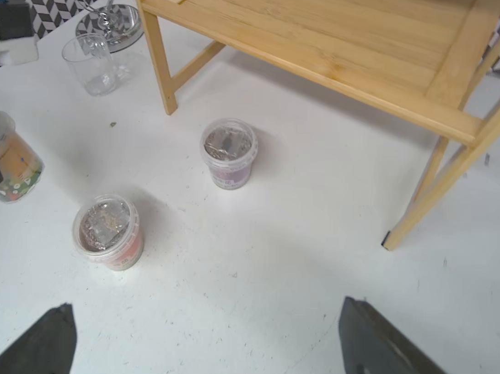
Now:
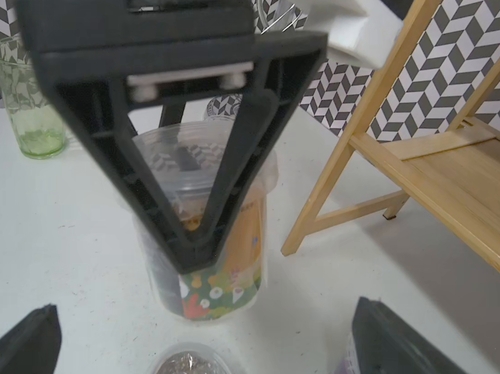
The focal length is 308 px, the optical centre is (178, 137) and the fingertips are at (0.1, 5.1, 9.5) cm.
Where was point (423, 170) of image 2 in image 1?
[193, 2]
